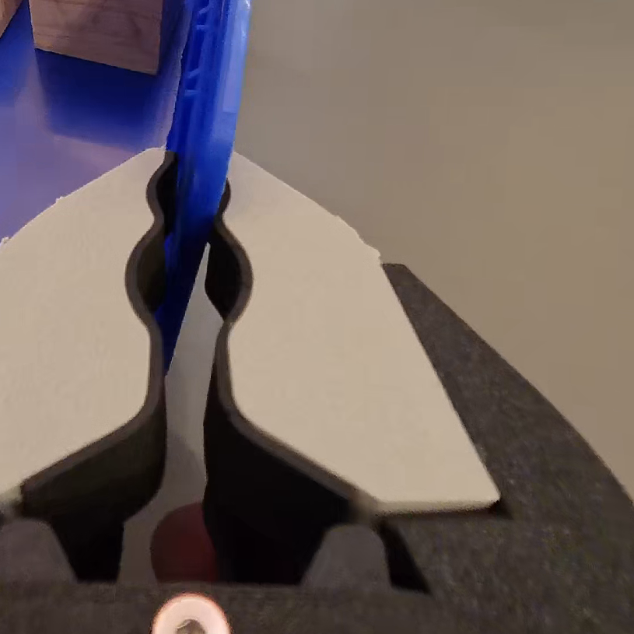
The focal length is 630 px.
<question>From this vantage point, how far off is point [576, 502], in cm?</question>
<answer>7.5</answer>
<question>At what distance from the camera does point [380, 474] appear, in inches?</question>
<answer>2.8</answer>
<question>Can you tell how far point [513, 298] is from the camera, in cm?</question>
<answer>22.9</answer>
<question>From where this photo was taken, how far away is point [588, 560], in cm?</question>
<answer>7.0</answer>
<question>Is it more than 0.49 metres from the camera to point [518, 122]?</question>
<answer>No.</answer>
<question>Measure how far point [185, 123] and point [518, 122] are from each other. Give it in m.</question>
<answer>0.172</answer>
